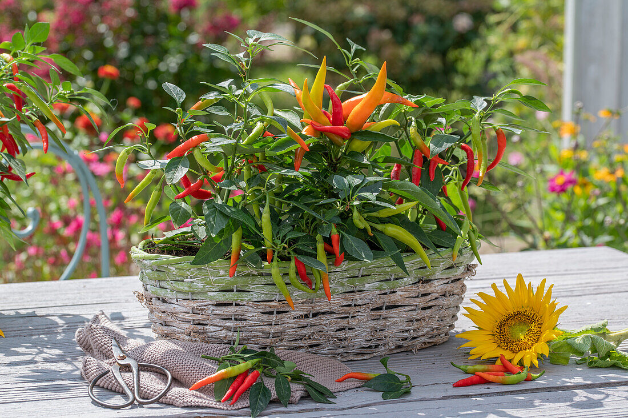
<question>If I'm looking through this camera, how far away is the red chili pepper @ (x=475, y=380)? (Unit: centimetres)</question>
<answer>Close to 108.2 cm.</answer>
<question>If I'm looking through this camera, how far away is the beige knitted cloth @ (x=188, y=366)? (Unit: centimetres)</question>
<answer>Close to 107.7 cm.</answer>
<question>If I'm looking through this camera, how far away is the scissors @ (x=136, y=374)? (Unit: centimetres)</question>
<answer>Close to 107.5 cm.</answer>
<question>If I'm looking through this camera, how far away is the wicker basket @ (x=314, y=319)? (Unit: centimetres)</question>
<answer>Close to 112.6 cm.</answer>
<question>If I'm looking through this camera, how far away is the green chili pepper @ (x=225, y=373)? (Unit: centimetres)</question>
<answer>Close to 103.2 cm.</answer>
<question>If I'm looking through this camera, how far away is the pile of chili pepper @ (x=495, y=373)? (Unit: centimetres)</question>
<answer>Close to 109.4 cm.</answer>
